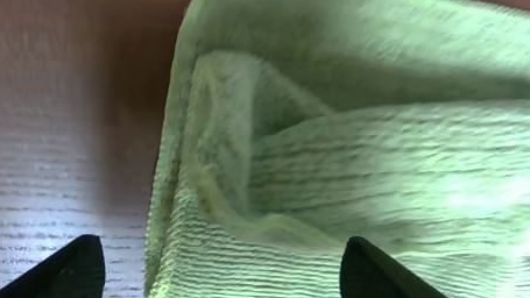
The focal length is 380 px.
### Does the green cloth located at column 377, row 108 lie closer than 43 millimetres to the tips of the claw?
Nope

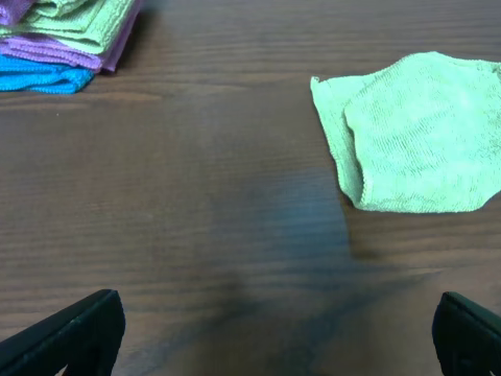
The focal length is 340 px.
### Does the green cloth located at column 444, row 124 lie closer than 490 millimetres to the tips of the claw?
Yep

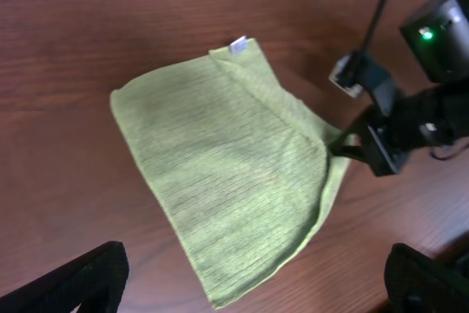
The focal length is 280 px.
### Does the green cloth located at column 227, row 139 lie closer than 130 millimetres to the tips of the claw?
Nope

